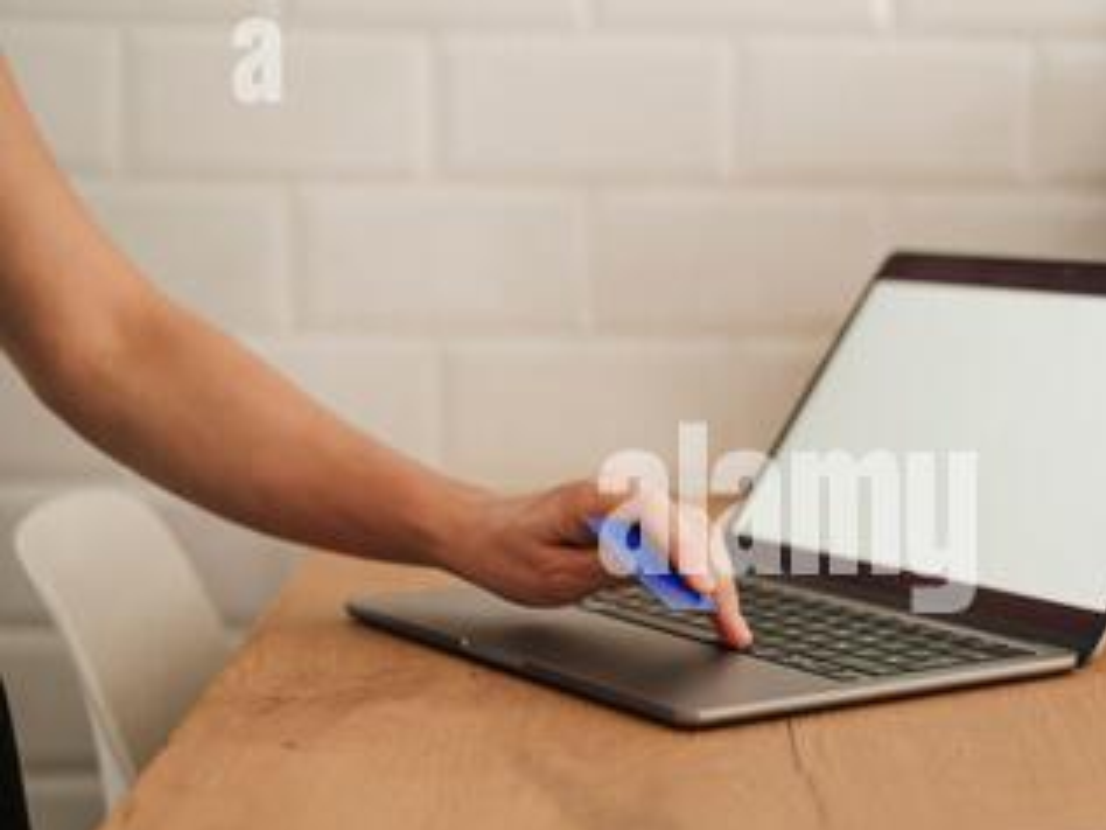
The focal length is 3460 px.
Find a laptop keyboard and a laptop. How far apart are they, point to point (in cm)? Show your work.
Laptop keyboard: pixel (817, 632), depth ~ 147.2 cm
Laptop: pixel (1006, 548), depth ~ 153.3 cm
Difference in the image plane ~ 9.2 cm
Depth difference = 153.3 - 147.2 = 6.1 cm
Straight-line distance = sqrt(difference in the image plane**2 + depth difference**2) = sqrt(9.2**2 + 6.1**2) = 11.0 cm
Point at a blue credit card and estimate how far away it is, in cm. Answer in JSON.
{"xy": [649, 565], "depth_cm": 138.6}
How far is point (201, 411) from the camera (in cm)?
156.8
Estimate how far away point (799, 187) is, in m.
1.913
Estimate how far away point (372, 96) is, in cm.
188.3
